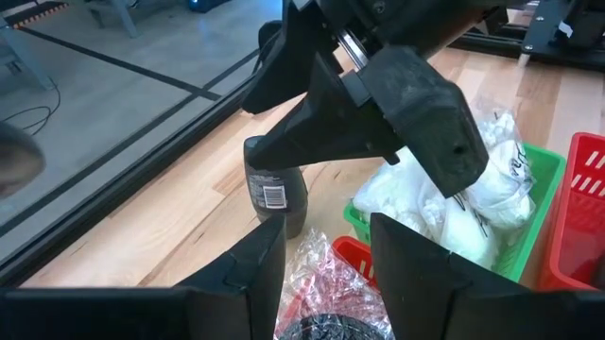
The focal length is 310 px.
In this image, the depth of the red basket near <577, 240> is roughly 250 millimeters.
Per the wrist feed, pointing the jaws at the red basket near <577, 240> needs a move down.
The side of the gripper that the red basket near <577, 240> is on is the right.
